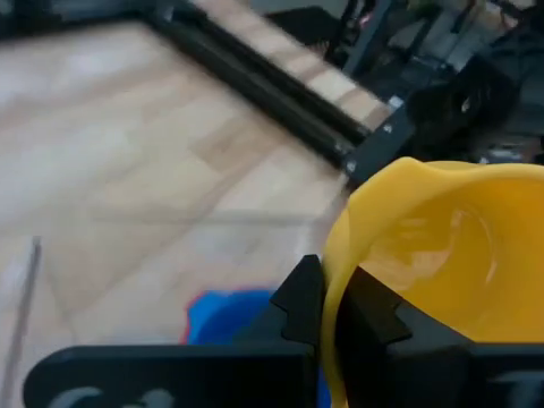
Prompt: what is distance of the spot at pixel (14, 285) to the camera
[A] 0.220m
[B] 0.356m
[C] 0.575m
[D] 0.136m
Response: A

Prompt: Which is nearer in depth, the spot at pixel (434, 333) or the spot at pixel (3, 62)?
[A] the spot at pixel (434, 333)
[B] the spot at pixel (3, 62)
Response: A

Prompt: What's the z-distance of the spot at pixel (10, 372) from the camera?
[A] 0.193m
[B] 0.097m
Response: A

Prompt: Please tell me the depth of the spot at pixel (394, 86) as seen from the camera.
[A] 0.938m
[B] 3.448m
[C] 1.448m
[D] 2.234m
Response: D

Prompt: Next: the spot at pixel (42, 184) or the spot at pixel (543, 314), which is closer to the camera?
[A] the spot at pixel (42, 184)
[B] the spot at pixel (543, 314)
Response: B

Prompt: Taking depth into account, what's the distance between the spot at pixel (14, 285) and the spot at pixel (3, 62)?
[A] 0.137m
[B] 0.224m
[C] 0.367m
[D] 0.601m
Response: B

